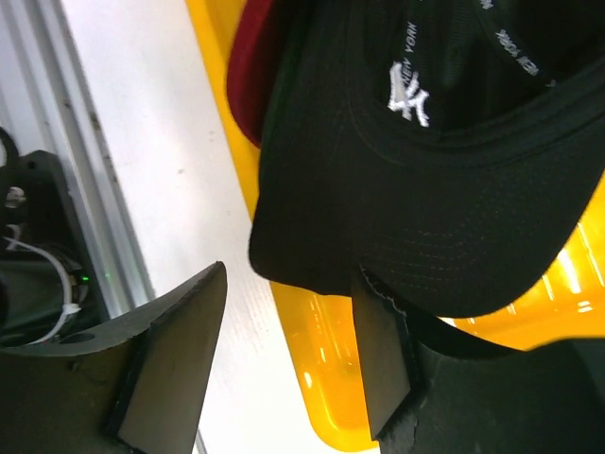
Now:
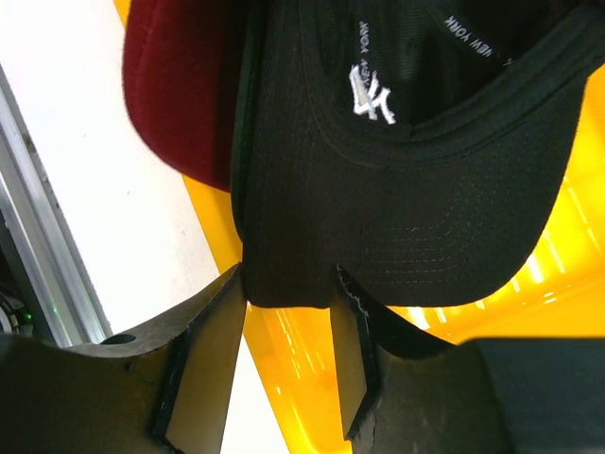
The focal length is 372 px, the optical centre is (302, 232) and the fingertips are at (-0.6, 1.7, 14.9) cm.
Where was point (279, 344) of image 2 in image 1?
[310, 322]
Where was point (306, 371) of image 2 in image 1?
[332, 355]
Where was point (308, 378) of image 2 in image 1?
[334, 363]
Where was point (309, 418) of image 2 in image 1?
[332, 397]
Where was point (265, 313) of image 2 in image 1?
[295, 290]
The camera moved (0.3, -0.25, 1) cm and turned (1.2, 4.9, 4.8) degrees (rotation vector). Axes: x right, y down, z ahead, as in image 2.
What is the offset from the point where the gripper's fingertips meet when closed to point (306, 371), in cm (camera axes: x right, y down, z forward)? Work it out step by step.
Same point in image 1: (332, 355)
Lens distortion: small
Without the rotation = (332, 355) rotated by (-1.2, -4.9, -4.8) degrees = (311, 362)
Disparity in y = 362 − 371 = -9 px, too small to triangulate
Depth by eye ≈ 22.1 cm
Right of the camera = (x − centre x) × depth ÷ focal length = (306 − 302) × 22.1 ÷ 372 = 0.2 cm
Down from the camera = (y − centre y) × depth ÷ focal length = (371 − 232) × 22.1 ÷ 372 = 8.3 cm
From the fingertips = (right, down, depth) − fingertips = (0.2, 8.3, 22.1) − (-0.6, 1.7, 14.9) = (0.8, 6.6, 7.2) cm
Would the fingertips close on that exact spot? no
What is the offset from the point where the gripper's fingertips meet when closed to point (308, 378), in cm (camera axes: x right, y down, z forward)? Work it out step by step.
Same point in image 1: (334, 363)
Lens distortion: small
Without the rotation = (334, 363) rotated by (-1.2, -4.9, -4.8) degrees = (313, 369)
Disparity in y = 369 − 378 = -9 px, too small to triangulate
Depth by eye ≈ 21.7 cm
Right of the camera = (x − centre x) × depth ÷ focal length = (308 − 302) × 21.7 ÷ 372 = 0.3 cm
Down from the camera = (y − centre y) × depth ÷ focal length = (378 − 232) × 21.7 ÷ 372 = 8.5 cm
From the fingertips = (right, down, depth) − fingertips = (0.3, 8.5, 21.7) − (-0.6, 1.7, 14.9) = (0.9, 6.8, 6.8) cm
Would the fingertips close on that exact spot? no
